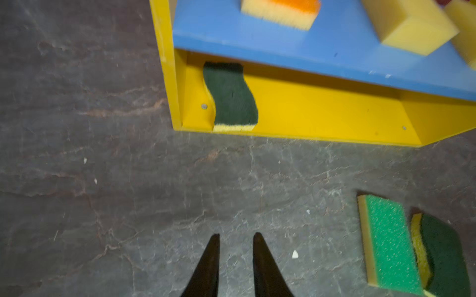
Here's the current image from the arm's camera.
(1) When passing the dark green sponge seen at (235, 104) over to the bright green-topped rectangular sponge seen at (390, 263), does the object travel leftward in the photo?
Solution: no
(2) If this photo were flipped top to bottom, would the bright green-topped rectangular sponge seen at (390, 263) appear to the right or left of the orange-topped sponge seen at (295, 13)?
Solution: right
